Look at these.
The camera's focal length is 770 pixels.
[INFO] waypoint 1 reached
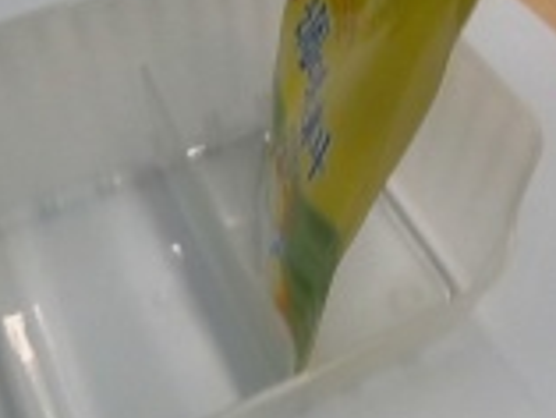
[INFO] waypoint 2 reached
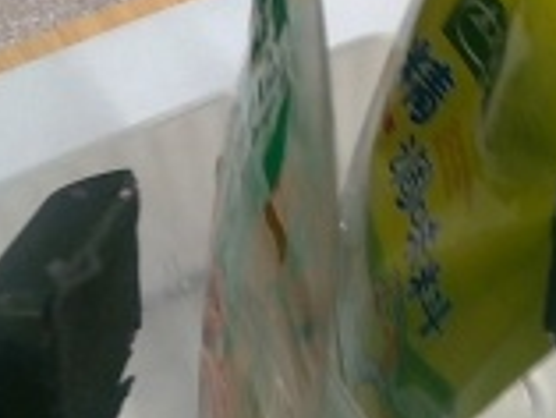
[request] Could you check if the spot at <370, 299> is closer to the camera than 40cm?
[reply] yes
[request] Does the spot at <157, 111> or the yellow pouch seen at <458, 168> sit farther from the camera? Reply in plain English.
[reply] Given the spot at <157, 111> and the yellow pouch seen at <458, 168>, the farther one from the lens is the spot at <157, 111>.
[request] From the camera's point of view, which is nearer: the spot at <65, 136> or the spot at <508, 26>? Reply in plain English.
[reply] Between the spot at <65, 136> and the spot at <508, 26>, the one more in the foreground is the spot at <508, 26>.
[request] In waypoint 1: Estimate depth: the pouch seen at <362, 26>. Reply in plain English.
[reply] The range from the camera to the pouch seen at <362, 26> is 17.2cm.
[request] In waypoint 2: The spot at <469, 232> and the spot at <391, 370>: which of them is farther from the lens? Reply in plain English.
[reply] Depth comparison of the spot at <469, 232> and the spot at <391, 370>: the farther is the spot at <391, 370>.
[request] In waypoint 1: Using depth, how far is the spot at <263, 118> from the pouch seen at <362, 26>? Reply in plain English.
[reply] The spot at <263, 118> and the pouch seen at <362, 26> are 17.4cm apart.
